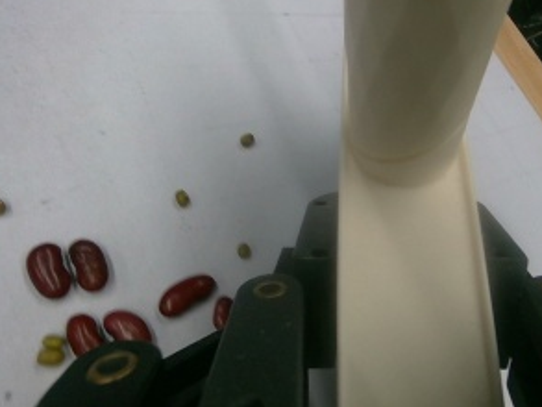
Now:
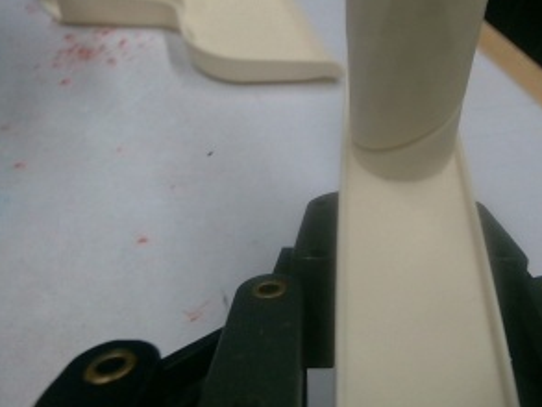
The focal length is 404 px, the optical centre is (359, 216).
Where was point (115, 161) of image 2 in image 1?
out of view
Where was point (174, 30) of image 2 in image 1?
out of view
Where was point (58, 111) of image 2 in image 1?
out of view
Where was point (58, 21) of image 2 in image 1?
out of view
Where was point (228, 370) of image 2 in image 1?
on the gripper
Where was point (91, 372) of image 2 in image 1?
on the gripper
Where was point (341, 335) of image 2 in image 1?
moved
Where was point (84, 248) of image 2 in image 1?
out of view
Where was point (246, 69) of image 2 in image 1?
out of view
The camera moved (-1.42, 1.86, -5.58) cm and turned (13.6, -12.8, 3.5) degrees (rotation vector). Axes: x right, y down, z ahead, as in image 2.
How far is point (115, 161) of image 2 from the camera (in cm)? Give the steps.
Match in image 1: out of view, so can't triangulate
Estimated depth ≈ 19.9 cm
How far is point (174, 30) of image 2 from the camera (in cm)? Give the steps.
Match in image 1: out of view, so can't triangulate
Estimated depth ≈ 28.4 cm
